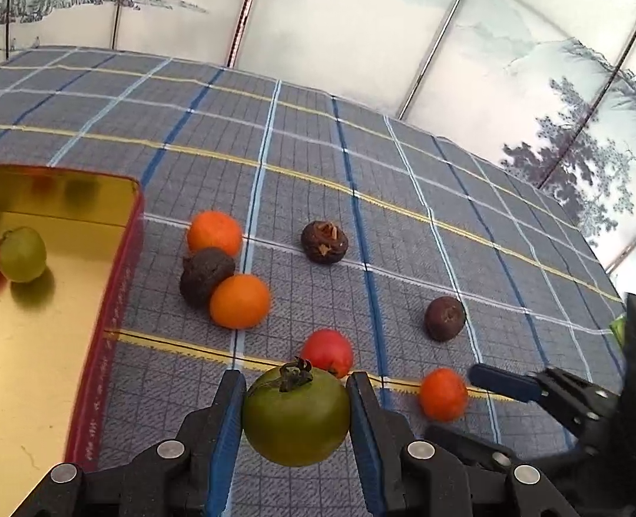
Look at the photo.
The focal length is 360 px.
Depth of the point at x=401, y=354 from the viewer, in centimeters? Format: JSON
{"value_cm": 26.0}

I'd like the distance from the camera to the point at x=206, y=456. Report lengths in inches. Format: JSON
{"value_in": 2.7}

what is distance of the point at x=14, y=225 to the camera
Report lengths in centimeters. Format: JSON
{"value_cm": 21.0}

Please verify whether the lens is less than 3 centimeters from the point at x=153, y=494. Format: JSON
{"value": false}

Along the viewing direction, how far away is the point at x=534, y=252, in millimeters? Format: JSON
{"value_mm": 496}

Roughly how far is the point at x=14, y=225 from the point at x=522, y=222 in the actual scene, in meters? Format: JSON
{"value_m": 0.686}

